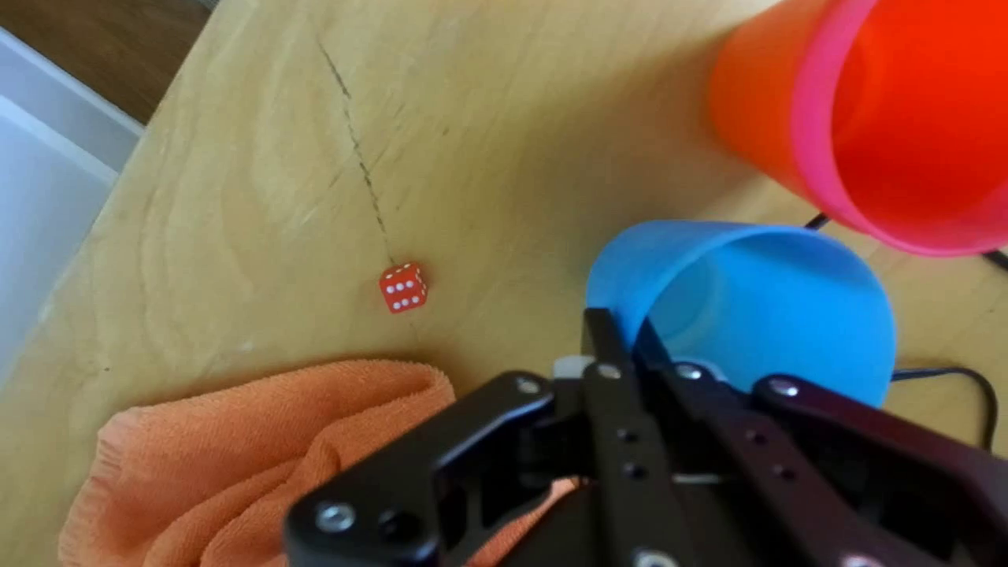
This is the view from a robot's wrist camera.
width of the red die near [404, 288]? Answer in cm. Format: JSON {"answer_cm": 1.8}
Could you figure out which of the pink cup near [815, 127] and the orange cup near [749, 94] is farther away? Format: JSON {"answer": "orange cup"}
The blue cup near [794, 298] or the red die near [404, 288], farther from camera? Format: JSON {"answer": "red die"}
